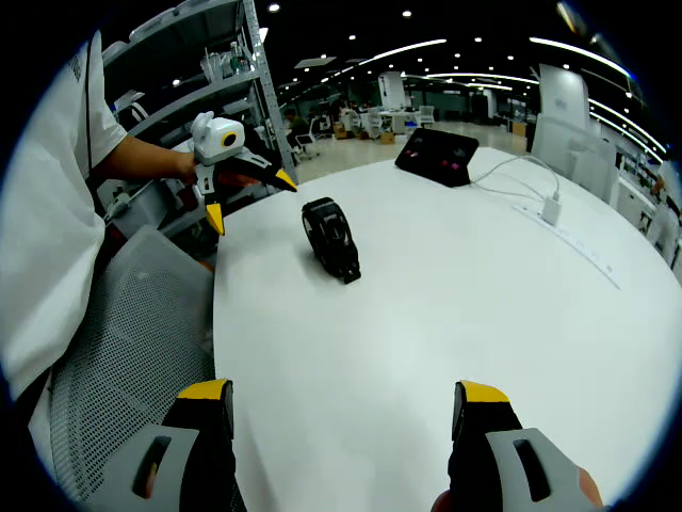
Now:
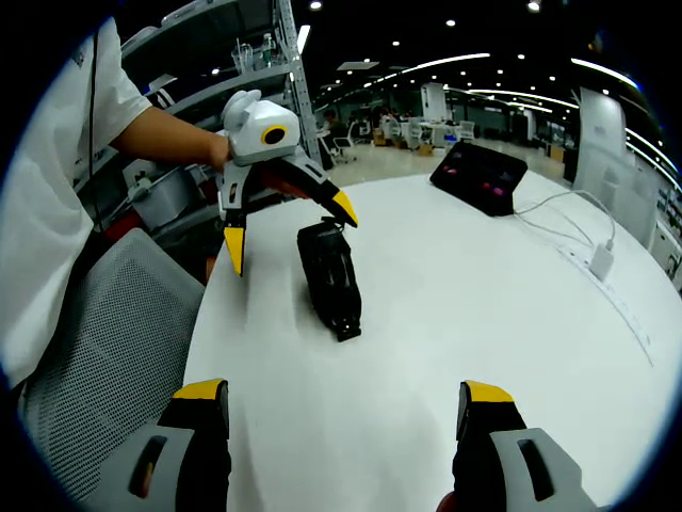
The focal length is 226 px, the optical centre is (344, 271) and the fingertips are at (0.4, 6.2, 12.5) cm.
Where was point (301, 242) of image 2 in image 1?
[305, 214]
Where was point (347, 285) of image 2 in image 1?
[346, 240]
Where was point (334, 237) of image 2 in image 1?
[333, 205]
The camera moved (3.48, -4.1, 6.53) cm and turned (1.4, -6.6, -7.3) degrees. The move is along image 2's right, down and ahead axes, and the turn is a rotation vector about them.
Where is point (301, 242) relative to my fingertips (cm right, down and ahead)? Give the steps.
In image 1: (305, 214)
Lens distortion: small
Without the rotation = (305, 214) rotated by (-1.4, 6.6, 7.3) degrees = (339, 218)
Disparity in x = 339 - 301 = 38 px
Pixels from centre = 339 - 344 = -5 px
Depth = (focal length * move right - pixels from centre * move ahead) / disparity = (226 * 3.48 - (-5) * 6.53) / 38 = (786.48 - (-32.65)) / 38 = 819.13 / 38 = 21.6 cm
Right of the camera = (x - centre x) * depth / focal length = (301 - 344) * 21.6 / 226 = -4.1 cm
Down from the camera = (y - centre y) * depth / focal length = (242 - 271) * 21.6 / 226 = -2.8 cm
Offset = (right, down, depth) - fingertips = (-4.1, -2.8, 21.6) - (0.4, 6.2, 12.5) = (-4.5, -9.0, 9.1) cm
Between the fingers? no
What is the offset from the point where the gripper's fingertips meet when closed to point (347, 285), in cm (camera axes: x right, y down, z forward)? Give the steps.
In image 1: (346, 240)
Lens distortion: small
Without the rotation = (346, 240) rotated by (-1.4, 6.6, 7.3) degrees = (376, 248)
Disparity in y = 248 - 285 = -37 px
Pixels from centre = 248 - 271 = -23 px
Depth = (focal length * move down - pixels from centre * move ahead) / disparity = (226 * (-4.1) - (-23) * 6.53) / (-37) = (-926.6 - (-150.19)) / (-37) = -776.41 / (-37) = 21.0 cm
Right of the camera = (x - centre x) * depth / focal length = (347 - 344) * 21.0 / 226 = 0.3 cm
Down from the camera = (y - centre y) * depth / focal length = (285 - 271) * 21.0 / 226 = 1.3 cm
Offset = (right, down, depth) - fingertips = (0.3, 1.3, 21.0) - (0.4, 6.2, 12.5) = (-0.1, -4.9, 8.5) cm
Between the fingers? no
